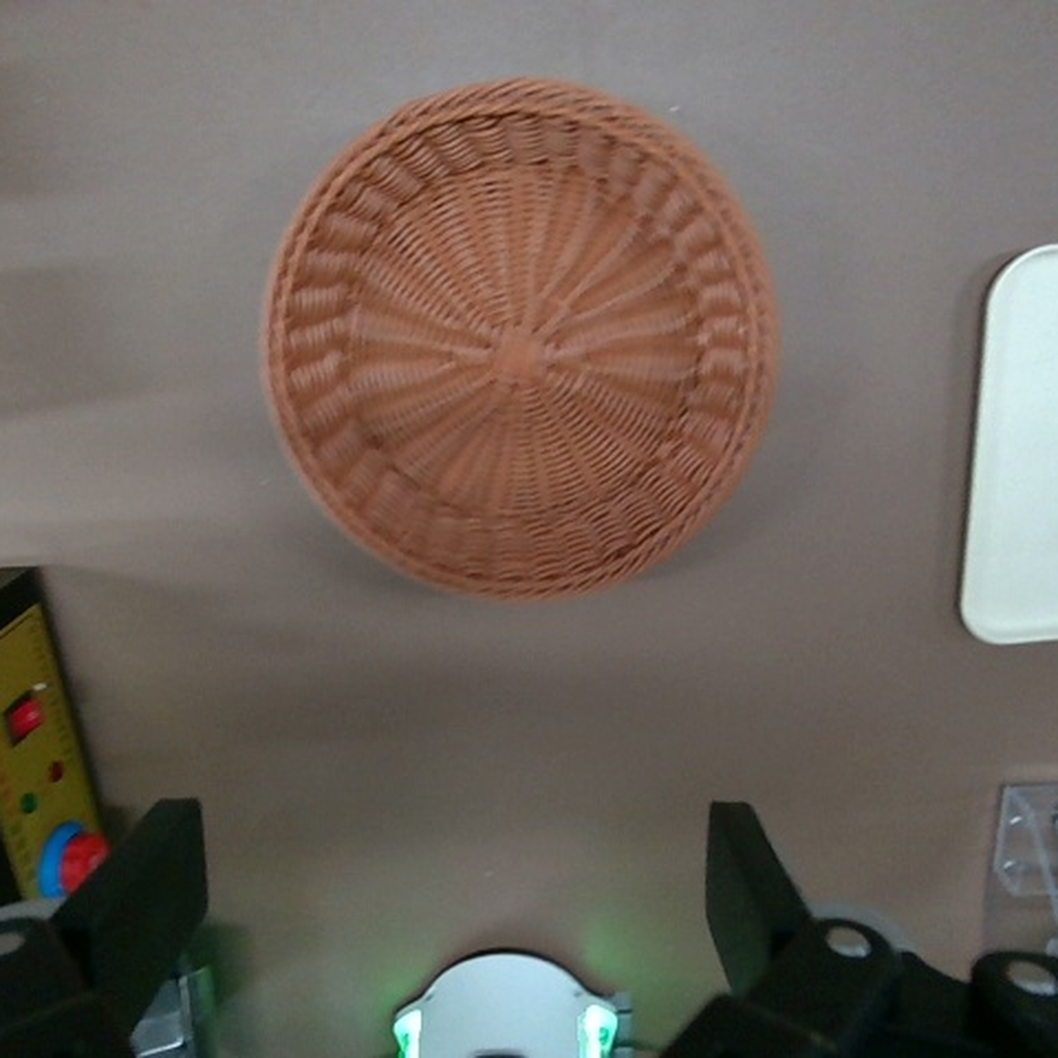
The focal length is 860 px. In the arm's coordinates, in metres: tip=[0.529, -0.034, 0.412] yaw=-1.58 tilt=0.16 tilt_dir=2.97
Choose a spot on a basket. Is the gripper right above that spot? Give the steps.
Basket: pixel (523, 329)
Going straight down, the gripper lands at: (518, 422)
Error right in the image ≈ 0.004 m
Error up in the image ≈ 0.058 m
Image right, in the arm's axes = (cos(yaw), sin(yaw)) = (cos(-1.58), sin(-1.58)) = (-0.009, -1.000)
Image up, in the arm's axes = (-sin(yaw), cos(yaw)) = (1.000, -0.009)
Move = error right × image right + error up × image up = 0.004 × (-0.009, -1.000) + 0.058 × (1.000, -0.009) = (0.058, -0.005) m
New position = tip + move = (0.529, -0.034) + (0.058, -0.005) = (0.587, -0.039) m
Distance to move = √(0.058² + (-0.005)²) = 0.058 m
Lined up (within 0.02 m)? 0.058 ≥ 0.02, so no
